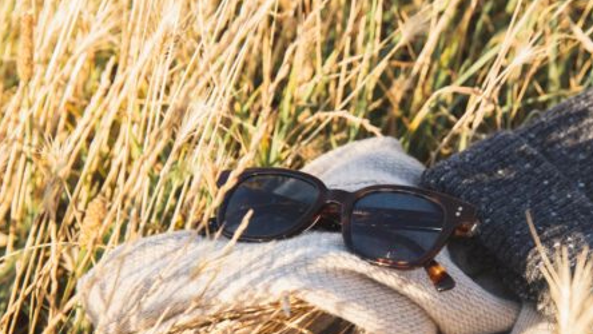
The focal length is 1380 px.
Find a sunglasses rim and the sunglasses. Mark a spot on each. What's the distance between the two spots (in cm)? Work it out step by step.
Sunglasses rim: at (345, 205), depth ≈ 72.5 cm
Sunglasses: at (347, 213), depth ≈ 72.1 cm
Gap across the image ≈ 0.5 cm
Depth gap = 72.5 - 72.1 = 0.4 cm
Distance = √(gap across the image² + depth gap²) = √(0.5² + 0.4²) = 0.6 cm
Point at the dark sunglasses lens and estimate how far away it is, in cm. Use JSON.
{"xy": [269, 206], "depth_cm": 73.7}
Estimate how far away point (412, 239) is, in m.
0.713
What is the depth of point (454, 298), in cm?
71.8
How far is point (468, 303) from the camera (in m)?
0.725
